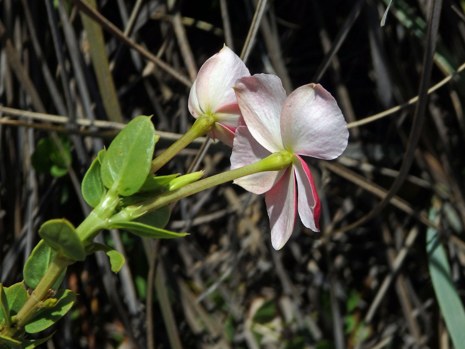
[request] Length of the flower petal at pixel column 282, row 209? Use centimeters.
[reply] 1.5 cm
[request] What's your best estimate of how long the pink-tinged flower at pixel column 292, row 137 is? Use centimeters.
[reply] 2.8 cm
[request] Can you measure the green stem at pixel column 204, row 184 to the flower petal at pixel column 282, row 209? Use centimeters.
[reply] 1.9 cm
